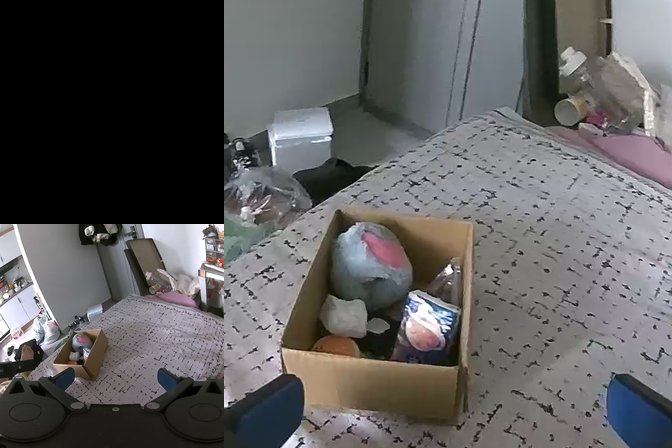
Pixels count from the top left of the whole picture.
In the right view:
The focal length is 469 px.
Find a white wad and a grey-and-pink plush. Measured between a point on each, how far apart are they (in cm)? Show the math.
White wad: pixel (344, 316), depth ≈ 43.8 cm
Grey-and-pink plush: pixel (371, 263), depth ≈ 45.7 cm
Gap across the image ≈ 5.5 cm
Depth gap = 45.7 − 43.8 = 1.9 cm
Total distance = √(gap across the image² + depth gap²) = √(5.5² + 1.9²) = 5.8 cm
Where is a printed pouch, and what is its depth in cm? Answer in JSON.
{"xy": [427, 327], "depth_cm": 42.5}
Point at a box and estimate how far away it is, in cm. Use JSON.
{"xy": [374, 388], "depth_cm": 37.3}
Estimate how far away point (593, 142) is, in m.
0.897
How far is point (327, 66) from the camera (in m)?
1.595
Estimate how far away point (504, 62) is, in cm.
138.9
